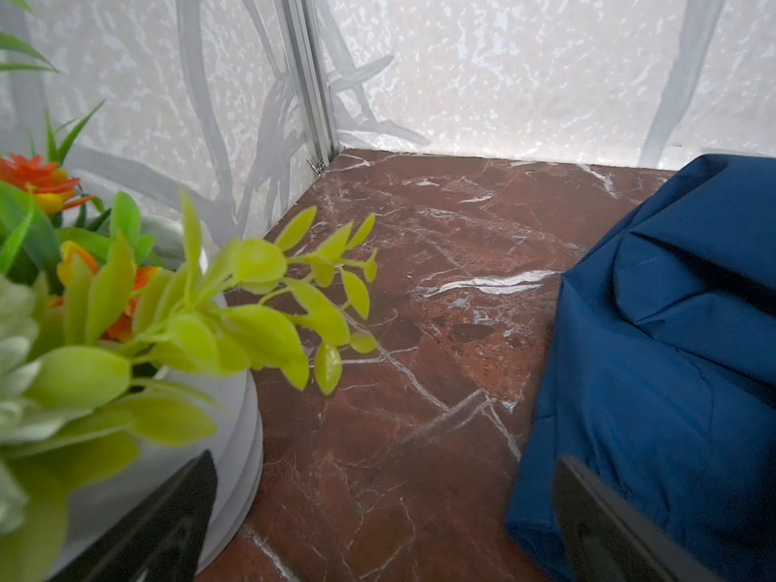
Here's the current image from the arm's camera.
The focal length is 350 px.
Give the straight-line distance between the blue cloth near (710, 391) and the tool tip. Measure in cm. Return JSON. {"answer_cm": 16.8}
